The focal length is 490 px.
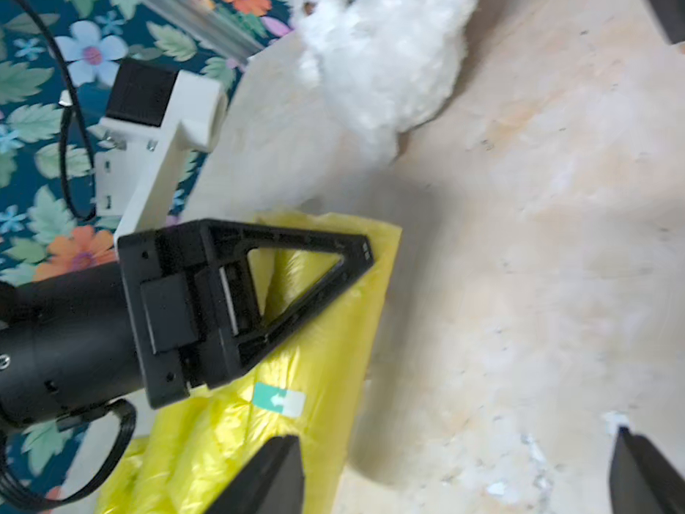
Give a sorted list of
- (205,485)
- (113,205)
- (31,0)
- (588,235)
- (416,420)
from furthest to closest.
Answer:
(31,0), (205,485), (416,420), (113,205), (588,235)

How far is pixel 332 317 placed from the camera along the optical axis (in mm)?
231

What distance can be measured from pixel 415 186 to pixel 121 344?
203 millimetres

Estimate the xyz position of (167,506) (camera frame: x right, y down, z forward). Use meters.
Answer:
(-0.106, 0.146, 0.371)

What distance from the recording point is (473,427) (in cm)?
24.5

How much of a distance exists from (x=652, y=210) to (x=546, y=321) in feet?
0.23

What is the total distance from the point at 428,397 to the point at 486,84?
0.19 m

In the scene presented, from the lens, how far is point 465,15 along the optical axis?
0.935ft

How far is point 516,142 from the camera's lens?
280 millimetres

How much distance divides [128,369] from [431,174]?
8.18 inches

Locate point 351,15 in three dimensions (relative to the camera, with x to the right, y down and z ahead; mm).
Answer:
(7, -144, 303)

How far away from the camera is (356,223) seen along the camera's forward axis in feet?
0.78

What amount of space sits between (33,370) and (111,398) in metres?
0.03

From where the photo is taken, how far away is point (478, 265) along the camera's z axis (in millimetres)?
274

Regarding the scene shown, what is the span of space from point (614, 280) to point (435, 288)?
0.11 m

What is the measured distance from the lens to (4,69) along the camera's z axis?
2.279 ft

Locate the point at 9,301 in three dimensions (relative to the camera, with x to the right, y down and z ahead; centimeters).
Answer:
(-12.0, 1.3, 21.6)

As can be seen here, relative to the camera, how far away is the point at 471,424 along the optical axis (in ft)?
0.81

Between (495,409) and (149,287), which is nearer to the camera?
(149,287)

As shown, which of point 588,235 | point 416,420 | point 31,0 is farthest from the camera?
point 31,0

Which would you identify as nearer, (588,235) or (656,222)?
(656,222)

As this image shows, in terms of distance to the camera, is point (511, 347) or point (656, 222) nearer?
point (656, 222)

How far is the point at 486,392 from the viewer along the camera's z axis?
0.24 meters
